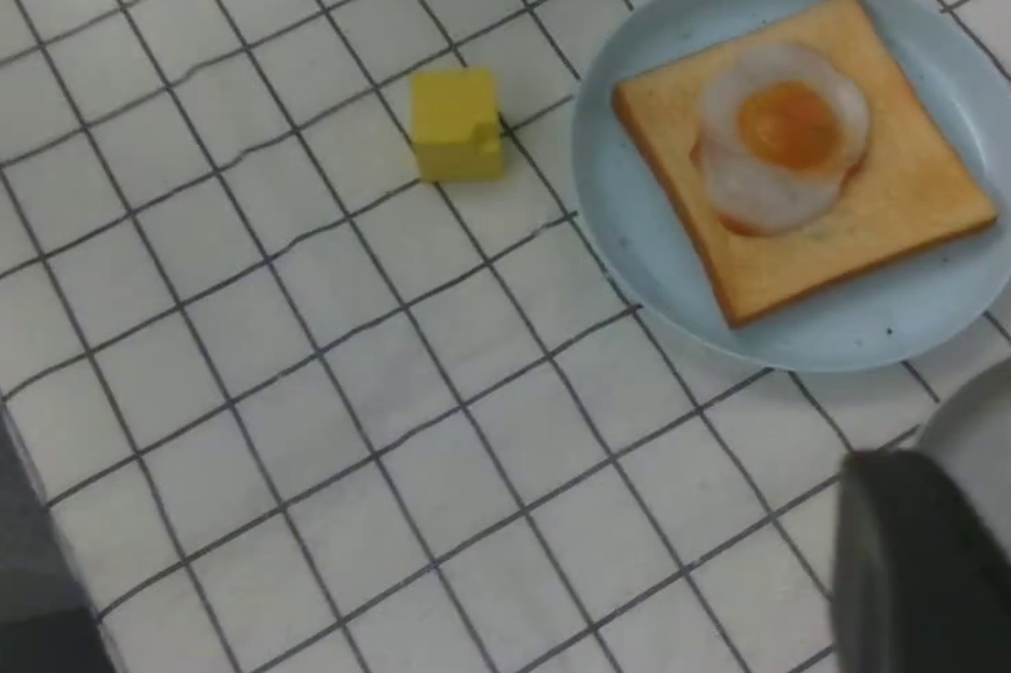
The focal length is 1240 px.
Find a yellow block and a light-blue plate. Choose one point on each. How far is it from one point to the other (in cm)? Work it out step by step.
Yellow block: at (456, 137), depth ≈ 49.8 cm
Light-blue plate: at (864, 325), depth ≈ 49.4 cm
Gap in the image plane ≈ 17.9 cm
Depth gap = 49.8 - 49.4 = 0.4 cm
Total distance = √(gap in the image plane² + depth gap²) = √(17.9² + 0.4²) = 17.9 cm
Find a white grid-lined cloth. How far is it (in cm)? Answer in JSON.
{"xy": [426, 496], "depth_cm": 47.4}
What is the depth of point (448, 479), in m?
0.476
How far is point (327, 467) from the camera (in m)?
0.479
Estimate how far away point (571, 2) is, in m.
0.562
